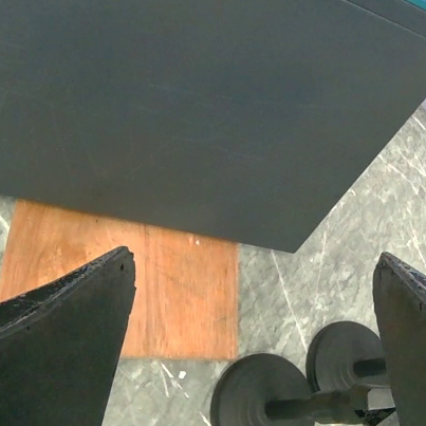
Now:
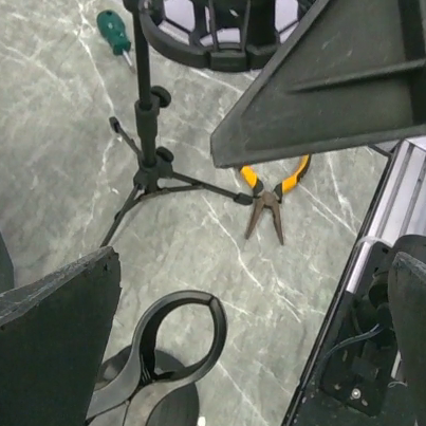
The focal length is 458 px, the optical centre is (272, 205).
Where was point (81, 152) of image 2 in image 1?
hidden
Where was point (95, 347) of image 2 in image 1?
on the gripper
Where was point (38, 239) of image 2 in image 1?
hidden
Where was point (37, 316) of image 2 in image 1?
on the gripper
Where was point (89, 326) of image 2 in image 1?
on the gripper
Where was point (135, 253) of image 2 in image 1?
[361, 247]
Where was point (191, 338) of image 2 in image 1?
hidden
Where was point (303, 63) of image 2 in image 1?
moved
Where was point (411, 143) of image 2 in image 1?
out of view
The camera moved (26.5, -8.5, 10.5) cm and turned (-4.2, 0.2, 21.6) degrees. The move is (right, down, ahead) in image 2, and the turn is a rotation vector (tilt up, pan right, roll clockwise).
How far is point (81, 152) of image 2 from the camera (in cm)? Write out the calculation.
Match in image 1: hidden, so can't triangulate
Depth ~ 53.0 cm
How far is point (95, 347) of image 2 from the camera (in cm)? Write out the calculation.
Match in image 1: it moves with the camera, so can't triangulate
Depth ~ 12.7 cm
